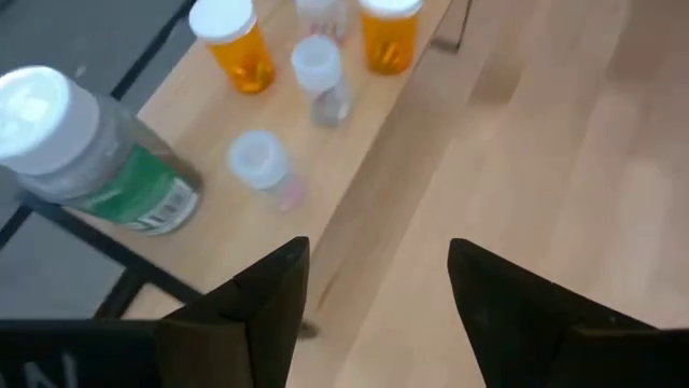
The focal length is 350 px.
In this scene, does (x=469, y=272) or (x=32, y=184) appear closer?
(x=469, y=272)

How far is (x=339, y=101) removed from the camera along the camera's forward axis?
10.25 inches

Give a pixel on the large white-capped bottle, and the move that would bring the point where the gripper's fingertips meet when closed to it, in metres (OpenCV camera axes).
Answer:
[90, 162], offset (-0.136, -0.036, 0.060)

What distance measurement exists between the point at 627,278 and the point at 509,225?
0.120 m

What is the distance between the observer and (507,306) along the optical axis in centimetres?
7.2

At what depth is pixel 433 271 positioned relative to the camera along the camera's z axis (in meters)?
0.374

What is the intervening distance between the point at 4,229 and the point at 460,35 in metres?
1.368

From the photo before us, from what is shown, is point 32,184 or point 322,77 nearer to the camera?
point 32,184

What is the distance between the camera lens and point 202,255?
0.250 meters

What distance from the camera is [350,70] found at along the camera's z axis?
288mm

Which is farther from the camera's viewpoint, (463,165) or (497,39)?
(497,39)

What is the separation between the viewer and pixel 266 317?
0.072 m

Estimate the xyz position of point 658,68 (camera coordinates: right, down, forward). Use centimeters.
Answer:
(37.4, -15.5, 41.5)

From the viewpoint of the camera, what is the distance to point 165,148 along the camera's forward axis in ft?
0.722

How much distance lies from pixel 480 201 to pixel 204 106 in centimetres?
29.8

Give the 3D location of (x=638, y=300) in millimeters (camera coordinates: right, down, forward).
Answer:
(286, 100, 338)

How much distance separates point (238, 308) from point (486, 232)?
0.356 metres

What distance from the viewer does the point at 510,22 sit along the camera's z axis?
1.527 ft
